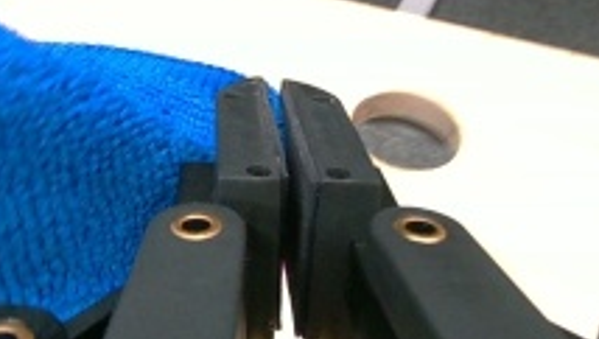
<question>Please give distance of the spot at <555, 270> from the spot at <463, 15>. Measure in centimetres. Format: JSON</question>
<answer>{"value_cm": 121.8}</answer>
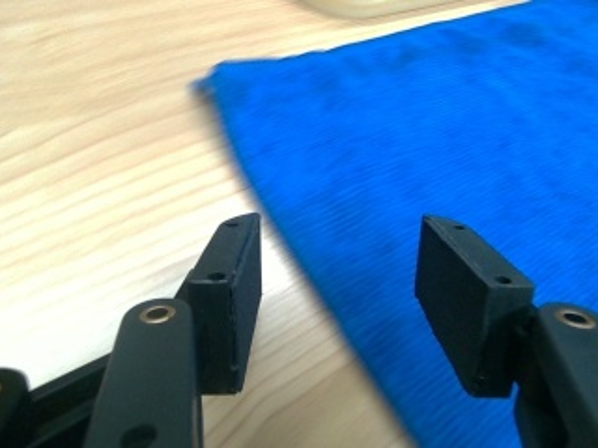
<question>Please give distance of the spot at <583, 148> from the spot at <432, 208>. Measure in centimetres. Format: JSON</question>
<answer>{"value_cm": 9.2}</answer>
